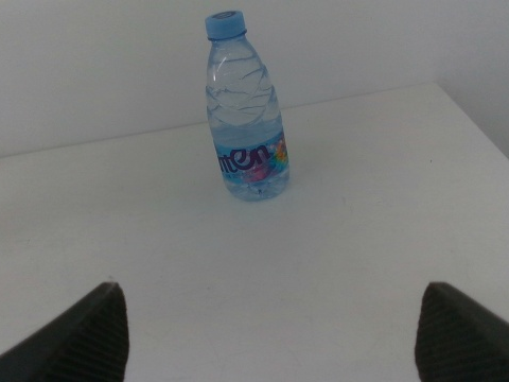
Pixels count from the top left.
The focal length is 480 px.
[request] Forward gap along the gripper's pointing direction between gripper tips and the bottle at <243, 110> (centimeters)? Format: JSON
[reply] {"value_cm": 30.7}
[request] How far left/right, up/down and in/out from the fingertips is the cap at <224, 24> (centimeters)? Format: JSON Positive means right and up and forward.
[reply] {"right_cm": -2.6, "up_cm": 6.2, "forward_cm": 30.0}
[request] My fingers vs the bottle at <243, 110>: how far apart, left to right (centimeters)? Format: JSON Count right as positive.
[reply] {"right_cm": -1.1}
